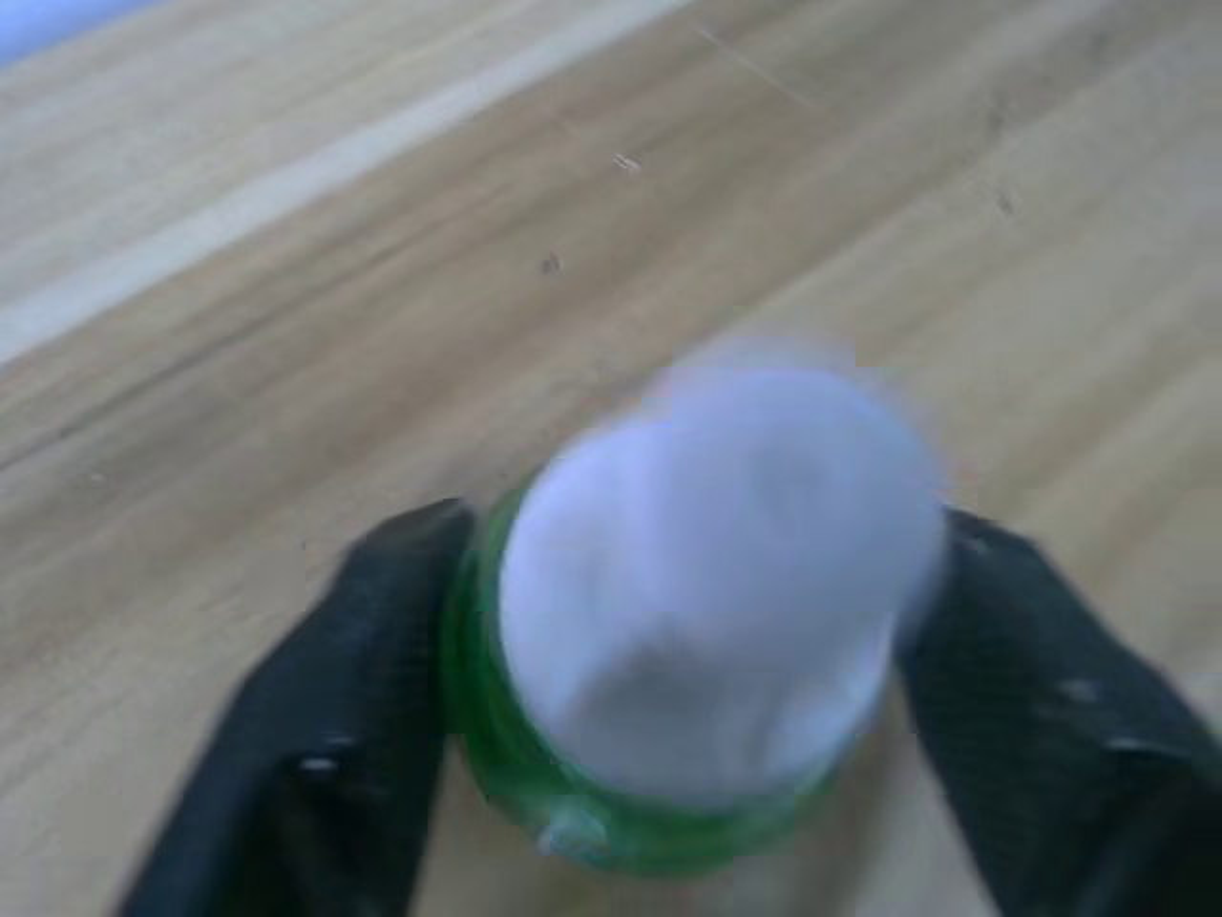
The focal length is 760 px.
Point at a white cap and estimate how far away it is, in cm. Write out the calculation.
Position in the image: (718, 558)
Endpoints: (532, 488), (888, 659)
Apparent size = sqrt((888 - 532)**2 + (659 - 488)**2) = 395 px
True size ~ 3.9 cm
Depth = focal length * true size / apparent size = 760 * 3.9 / 395 = 7.5 cm
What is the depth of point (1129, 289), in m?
0.13
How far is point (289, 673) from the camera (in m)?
0.06
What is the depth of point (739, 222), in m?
0.14
